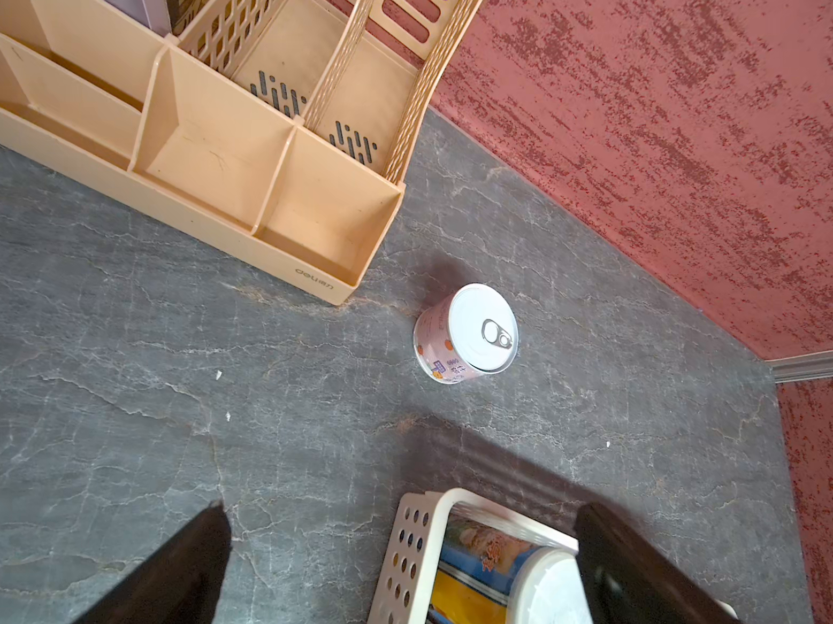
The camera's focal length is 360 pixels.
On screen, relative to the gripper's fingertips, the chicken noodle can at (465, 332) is higher.
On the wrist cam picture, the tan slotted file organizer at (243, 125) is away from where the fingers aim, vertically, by 8.7 cm up.
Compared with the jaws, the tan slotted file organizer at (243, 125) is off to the left.
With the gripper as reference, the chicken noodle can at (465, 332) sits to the right.
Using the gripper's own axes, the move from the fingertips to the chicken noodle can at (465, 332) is 5.3 cm right, 5.9 cm down and 20.2 cm forward.
